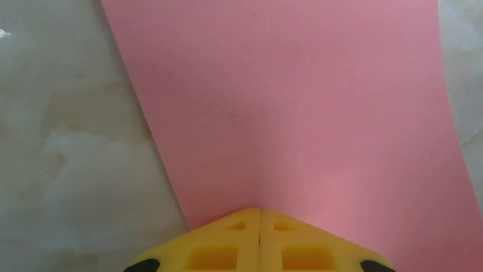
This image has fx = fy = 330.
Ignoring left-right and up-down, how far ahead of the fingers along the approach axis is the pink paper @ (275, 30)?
11 mm forward.
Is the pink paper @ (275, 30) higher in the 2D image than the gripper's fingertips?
Yes.
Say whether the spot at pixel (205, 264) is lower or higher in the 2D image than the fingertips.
In the 2D image, the spot at pixel (205, 264) appears lower than the fingertips.
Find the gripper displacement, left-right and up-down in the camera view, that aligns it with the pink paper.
Correction is 3 mm right and 54 mm up.
